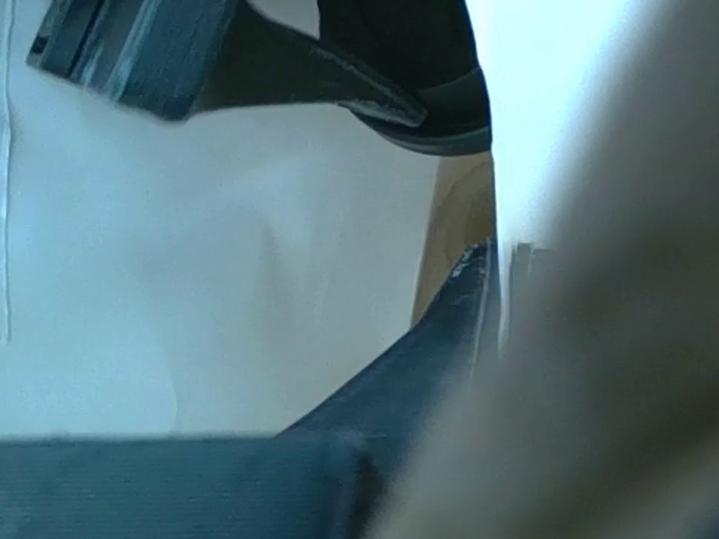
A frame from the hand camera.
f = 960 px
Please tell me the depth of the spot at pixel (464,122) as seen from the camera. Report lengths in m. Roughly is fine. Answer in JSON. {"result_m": 0.23}
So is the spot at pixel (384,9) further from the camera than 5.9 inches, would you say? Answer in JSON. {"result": true}
